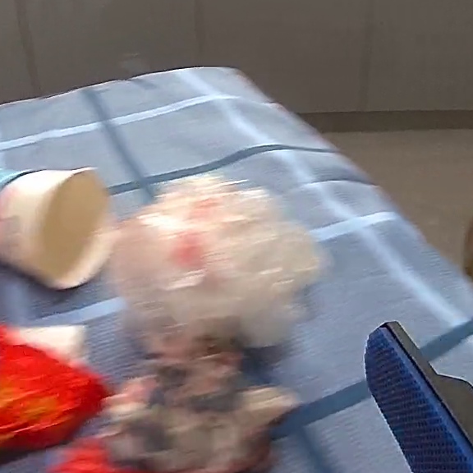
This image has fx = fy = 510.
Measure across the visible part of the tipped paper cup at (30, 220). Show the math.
True size ≈ 6.0 cm
Edges: (30, 170), (31, 277)
Size in pixels = √((31 - 30)² + (277 - 170)²) = 107 px
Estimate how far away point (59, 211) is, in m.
0.270
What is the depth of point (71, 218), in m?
0.283
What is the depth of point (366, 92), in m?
1.271
